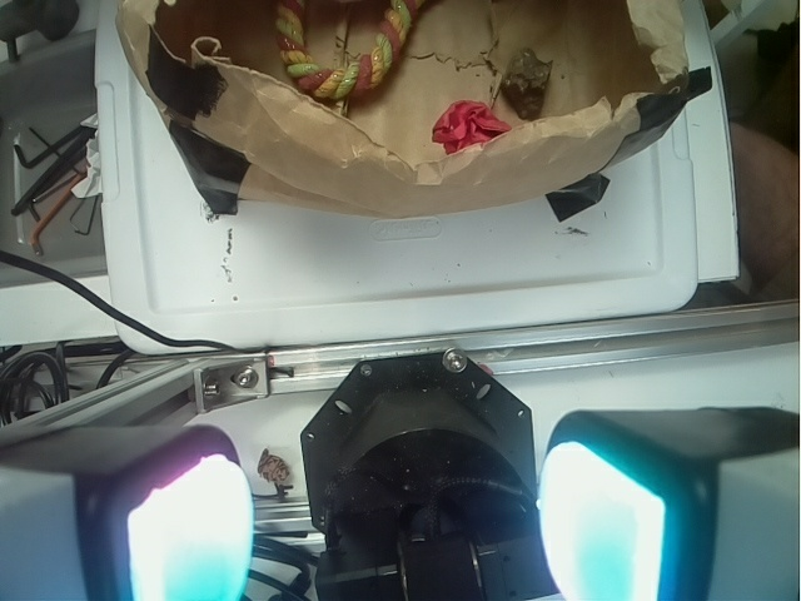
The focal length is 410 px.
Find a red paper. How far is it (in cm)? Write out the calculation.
Location: (468, 127)
Edges: (433, 135), (493, 114)
Span in the image = √((493 − 433)² + (135 − 114)²) = 64 px
Actual span ≈ 3.8 cm
Depth = focal length × actual span / span in the image = 410 × 3.8 / 64 = 24.3 cm
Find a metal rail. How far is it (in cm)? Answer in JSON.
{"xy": [526, 351], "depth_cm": 29.4}
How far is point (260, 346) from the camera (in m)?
0.30
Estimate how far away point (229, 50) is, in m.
0.28
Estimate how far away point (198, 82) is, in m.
0.14
